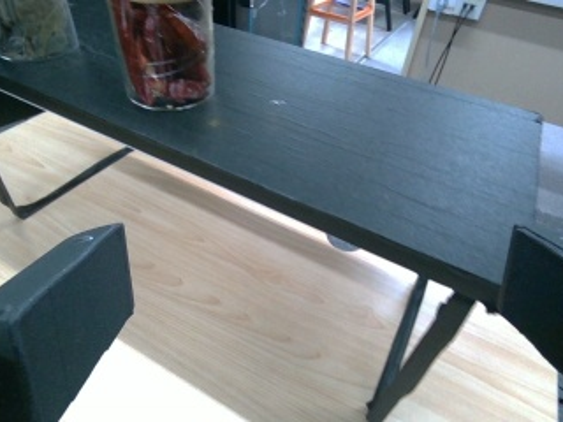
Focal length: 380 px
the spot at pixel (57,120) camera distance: 60.7 cm
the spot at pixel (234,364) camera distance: 36.7 cm
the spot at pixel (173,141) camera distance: 23.2 cm
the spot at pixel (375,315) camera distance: 41.5 cm
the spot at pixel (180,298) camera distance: 40.4 cm
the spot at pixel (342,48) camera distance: 262.5 cm
